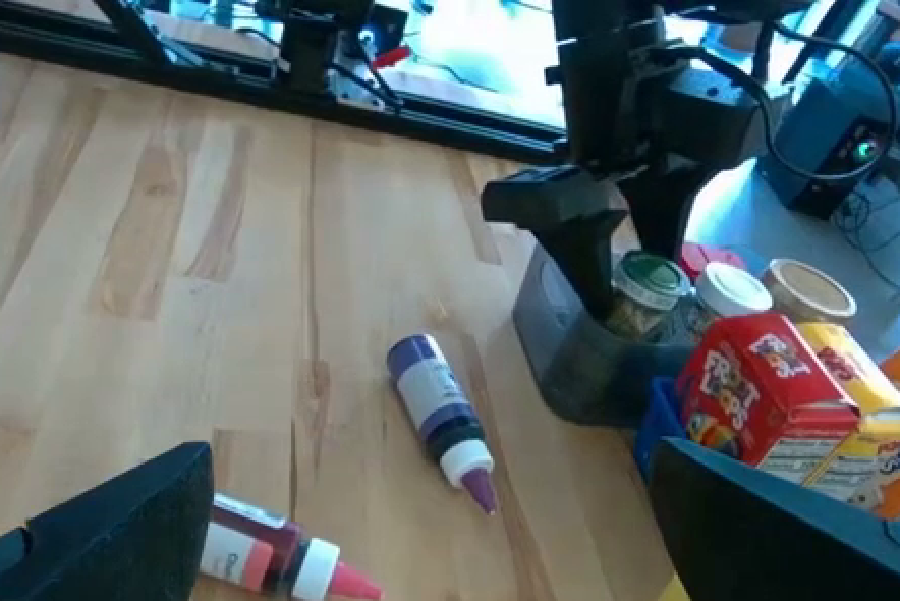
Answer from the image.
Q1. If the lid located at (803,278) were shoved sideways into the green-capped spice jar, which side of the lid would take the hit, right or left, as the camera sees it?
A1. Left.

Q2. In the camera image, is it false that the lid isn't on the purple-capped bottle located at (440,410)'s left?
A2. No.

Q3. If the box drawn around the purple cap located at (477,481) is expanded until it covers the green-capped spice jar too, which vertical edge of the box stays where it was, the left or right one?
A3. Left.

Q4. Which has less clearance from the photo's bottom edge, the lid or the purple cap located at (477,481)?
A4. The purple cap.

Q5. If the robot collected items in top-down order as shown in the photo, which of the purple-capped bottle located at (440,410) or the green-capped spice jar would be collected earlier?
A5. The green-capped spice jar.

